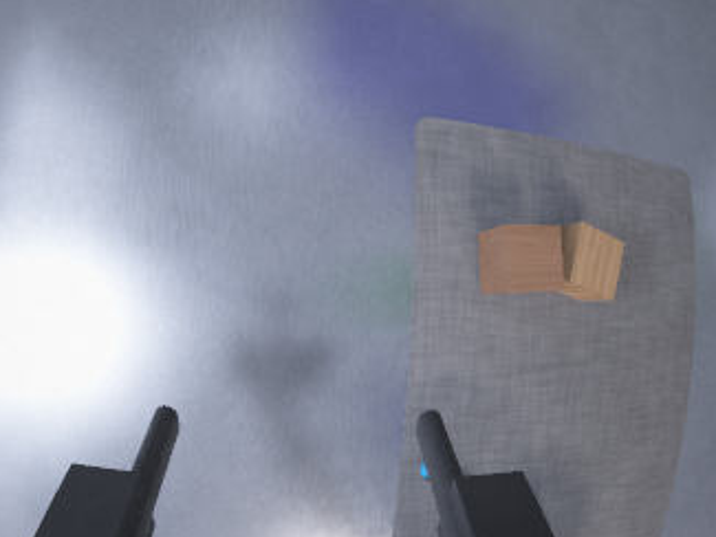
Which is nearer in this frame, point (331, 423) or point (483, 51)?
point (331, 423)

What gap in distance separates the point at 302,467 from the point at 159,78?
0.815 ft

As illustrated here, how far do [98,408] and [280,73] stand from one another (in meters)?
0.23

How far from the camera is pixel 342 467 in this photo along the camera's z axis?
251 millimetres

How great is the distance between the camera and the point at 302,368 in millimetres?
251

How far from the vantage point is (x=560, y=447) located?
275mm

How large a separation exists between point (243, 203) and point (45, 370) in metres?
0.16

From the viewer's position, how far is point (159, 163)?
24.4 centimetres

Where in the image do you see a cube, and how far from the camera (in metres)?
(521, 258), 0.238 metres

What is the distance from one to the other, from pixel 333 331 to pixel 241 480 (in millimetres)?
103

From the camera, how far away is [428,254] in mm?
267

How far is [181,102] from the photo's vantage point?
0.817 feet

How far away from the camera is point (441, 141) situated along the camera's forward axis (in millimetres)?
274

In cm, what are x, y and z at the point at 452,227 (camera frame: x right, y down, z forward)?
(5.6, -2.4, 27.1)

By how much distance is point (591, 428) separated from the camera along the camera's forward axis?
0.28 metres

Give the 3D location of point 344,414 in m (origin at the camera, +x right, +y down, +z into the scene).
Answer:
(-0.006, 0.083, 0.253)
